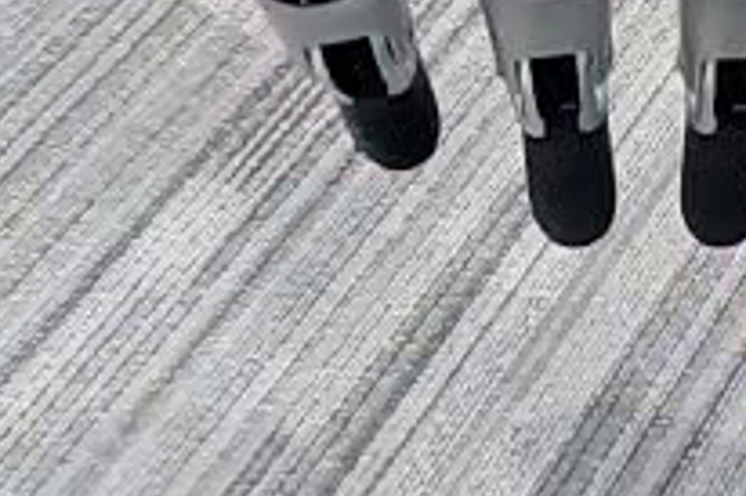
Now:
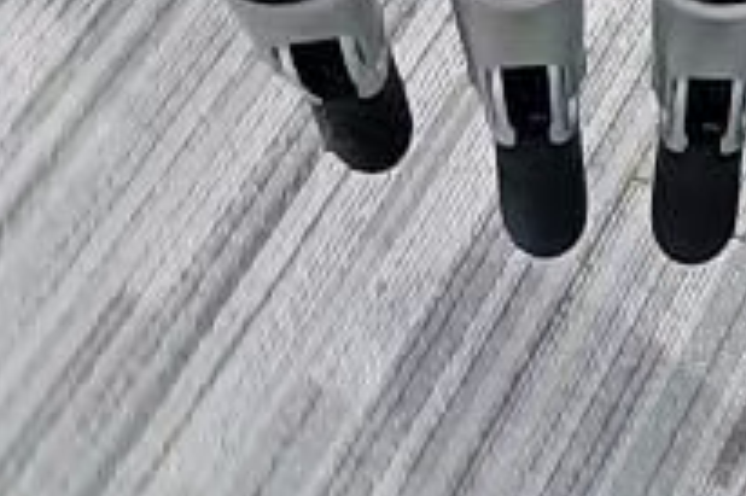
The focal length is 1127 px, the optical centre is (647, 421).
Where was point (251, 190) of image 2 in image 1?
[400, 339]
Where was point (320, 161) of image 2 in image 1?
[463, 311]
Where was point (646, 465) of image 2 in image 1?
out of view
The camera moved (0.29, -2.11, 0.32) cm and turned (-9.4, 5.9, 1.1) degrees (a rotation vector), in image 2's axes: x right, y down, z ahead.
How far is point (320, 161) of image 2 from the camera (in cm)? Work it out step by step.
Match in image 1: (463, 311)
Lens distortion: small
Without the rotation = (463, 311) rotated by (9.4, -5.9, -1.1) degrees = (330, 120)
Disparity in y = 120 - 161 = -41 px
Pixels from centre = 120 - 421 = -301 px
Depth = (focal length * move down - pixels from centre * move ahead) / disparity = (1127 * (-2.11) - (-301) * 0.32) / (-41) = (-2377.97 - (-96.32)) / (-41) = -2281.65 / (-41) = 55.7 cm
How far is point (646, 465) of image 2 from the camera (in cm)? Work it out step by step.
Match in image 1: out of view, so can't triangulate
Estimated depth ~ 55.7 cm
